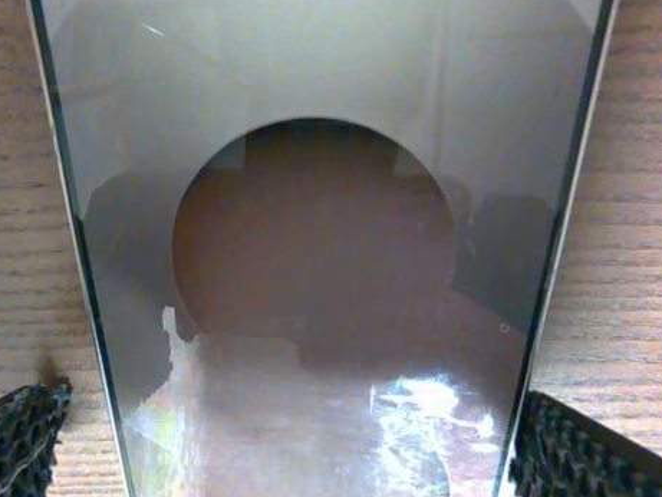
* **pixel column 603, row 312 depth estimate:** 9.4 centimetres.
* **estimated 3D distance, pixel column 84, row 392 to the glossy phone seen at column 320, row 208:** 6.5 centimetres.
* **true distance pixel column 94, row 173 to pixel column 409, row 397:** 7.2 centimetres.
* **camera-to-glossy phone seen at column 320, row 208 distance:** 7.8 centimetres.
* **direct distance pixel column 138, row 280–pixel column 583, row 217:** 8.1 centimetres.
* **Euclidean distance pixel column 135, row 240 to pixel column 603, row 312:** 8.9 centimetres.
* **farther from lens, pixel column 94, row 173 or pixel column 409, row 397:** Pixel column 409, row 397.
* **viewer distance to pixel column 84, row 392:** 9.4 centimetres.
